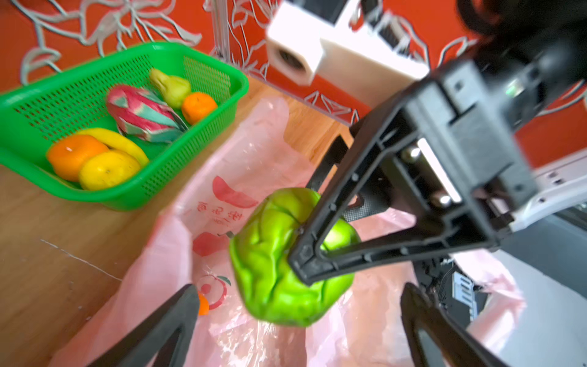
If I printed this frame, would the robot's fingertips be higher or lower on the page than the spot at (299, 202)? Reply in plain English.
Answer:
In the frame, the robot's fingertips appear lower than the spot at (299, 202).
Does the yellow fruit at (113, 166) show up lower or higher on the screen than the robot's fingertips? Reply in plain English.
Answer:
The yellow fruit at (113, 166) is higher in the image.
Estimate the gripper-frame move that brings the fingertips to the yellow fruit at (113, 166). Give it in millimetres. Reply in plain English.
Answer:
The fingertips will meet the yellow fruit at (113, 166) after a gripper-frame move of 270mm left, 34mm down and 215mm forward.
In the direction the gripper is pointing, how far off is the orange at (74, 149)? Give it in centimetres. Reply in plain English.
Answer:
The approach depth from the fingertips to the orange at (74, 149) is about 24.3cm.
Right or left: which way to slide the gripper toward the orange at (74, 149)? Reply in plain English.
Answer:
In the photo, the orange at (74, 149) is found to the left of the gripper.
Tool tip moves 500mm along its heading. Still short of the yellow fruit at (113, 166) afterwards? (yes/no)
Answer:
no
